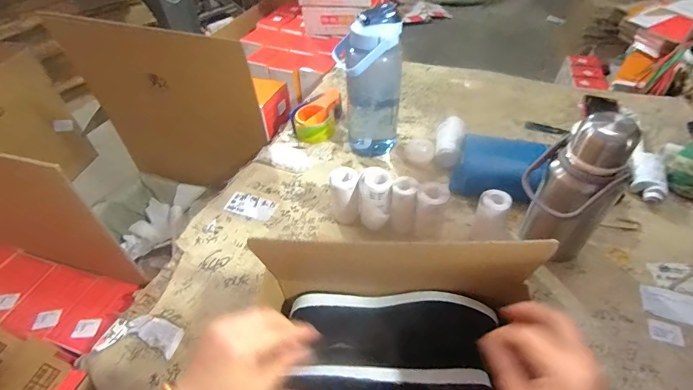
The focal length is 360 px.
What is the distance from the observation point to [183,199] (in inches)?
44.22

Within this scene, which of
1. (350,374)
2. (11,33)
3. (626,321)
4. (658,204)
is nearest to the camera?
(350,374)

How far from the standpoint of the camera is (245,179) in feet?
2.529

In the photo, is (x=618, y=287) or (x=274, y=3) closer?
(x=618, y=287)

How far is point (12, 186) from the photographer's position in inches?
30.40

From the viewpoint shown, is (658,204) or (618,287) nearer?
(618,287)

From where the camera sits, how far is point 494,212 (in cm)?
55.4

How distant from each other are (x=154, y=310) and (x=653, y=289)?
0.779 metres

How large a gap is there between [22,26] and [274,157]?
2.249 metres

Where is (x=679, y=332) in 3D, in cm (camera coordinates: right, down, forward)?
(47.6, 19.7, 51.2)

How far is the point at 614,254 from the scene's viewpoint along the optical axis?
0.599 meters

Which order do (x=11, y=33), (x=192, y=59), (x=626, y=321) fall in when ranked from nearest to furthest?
(x=626, y=321)
(x=192, y=59)
(x=11, y=33)

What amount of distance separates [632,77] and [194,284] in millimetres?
1625

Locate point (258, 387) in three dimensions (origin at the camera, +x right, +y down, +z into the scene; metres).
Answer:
(-0.078, 0.171, 0.317)

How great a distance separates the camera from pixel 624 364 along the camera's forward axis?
48.6 cm

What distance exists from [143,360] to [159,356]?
2.2 cm

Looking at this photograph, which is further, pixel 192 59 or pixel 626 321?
pixel 192 59

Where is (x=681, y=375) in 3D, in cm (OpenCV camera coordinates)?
(44.8, 24.1, 47.7)

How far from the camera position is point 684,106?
945 millimetres

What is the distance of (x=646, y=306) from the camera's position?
537 mm

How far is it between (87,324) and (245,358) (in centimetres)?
47.3

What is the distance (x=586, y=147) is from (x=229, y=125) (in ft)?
5.527

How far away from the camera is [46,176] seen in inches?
31.13
